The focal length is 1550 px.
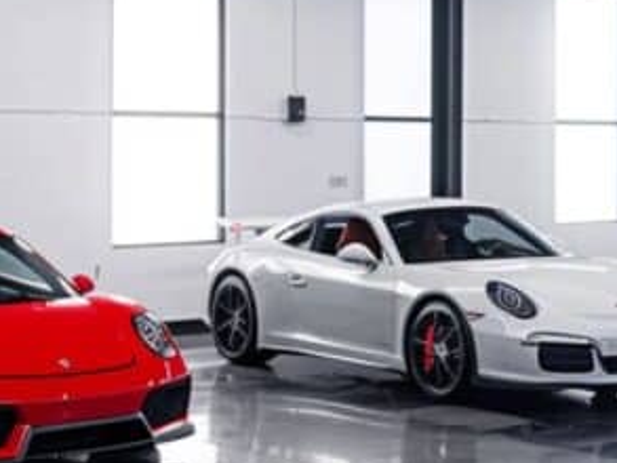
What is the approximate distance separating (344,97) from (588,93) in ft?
12.6

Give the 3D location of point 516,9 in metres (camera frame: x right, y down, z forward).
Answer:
(2.25, -2.40, 16.60)

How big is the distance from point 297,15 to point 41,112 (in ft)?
9.35

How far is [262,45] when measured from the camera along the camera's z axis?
14.4m

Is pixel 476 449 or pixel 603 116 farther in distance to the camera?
pixel 603 116

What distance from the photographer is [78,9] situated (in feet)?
43.3

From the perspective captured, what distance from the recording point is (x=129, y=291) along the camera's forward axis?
44.2 ft

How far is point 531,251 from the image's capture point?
32.4ft

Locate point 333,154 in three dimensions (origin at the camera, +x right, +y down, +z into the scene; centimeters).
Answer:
(24, -74, 1492)

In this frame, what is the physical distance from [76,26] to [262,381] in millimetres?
4279

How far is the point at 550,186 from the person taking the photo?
16944 millimetres

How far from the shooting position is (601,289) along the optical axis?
893cm

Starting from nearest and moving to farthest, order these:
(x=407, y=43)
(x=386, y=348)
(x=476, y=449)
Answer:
(x=476, y=449)
(x=386, y=348)
(x=407, y=43)

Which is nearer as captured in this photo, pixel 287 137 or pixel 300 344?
pixel 300 344

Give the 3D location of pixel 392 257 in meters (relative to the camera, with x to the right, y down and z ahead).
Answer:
(0.52, 0.16, 9.59)

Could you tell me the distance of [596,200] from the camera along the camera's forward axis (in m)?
17.6

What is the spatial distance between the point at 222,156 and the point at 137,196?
901 millimetres

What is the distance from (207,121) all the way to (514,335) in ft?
19.6

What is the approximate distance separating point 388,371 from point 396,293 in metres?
0.82

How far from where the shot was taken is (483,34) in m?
16.3

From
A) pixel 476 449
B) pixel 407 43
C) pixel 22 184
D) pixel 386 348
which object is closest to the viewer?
pixel 476 449

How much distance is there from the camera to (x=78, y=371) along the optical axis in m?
7.00

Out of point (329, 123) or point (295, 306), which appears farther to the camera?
point (329, 123)
